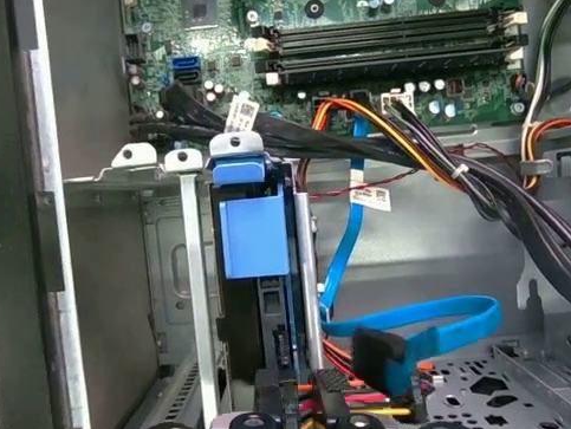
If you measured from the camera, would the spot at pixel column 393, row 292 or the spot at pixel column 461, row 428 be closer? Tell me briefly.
That's the spot at pixel column 461, row 428.
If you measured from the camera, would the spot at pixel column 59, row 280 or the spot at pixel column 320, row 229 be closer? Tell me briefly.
That's the spot at pixel column 59, row 280.
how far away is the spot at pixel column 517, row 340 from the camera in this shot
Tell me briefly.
Estimated at 316 millimetres.
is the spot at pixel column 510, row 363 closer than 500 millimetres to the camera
yes
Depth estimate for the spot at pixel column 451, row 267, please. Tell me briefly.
The camera is 316 millimetres from the spot at pixel column 451, row 267.
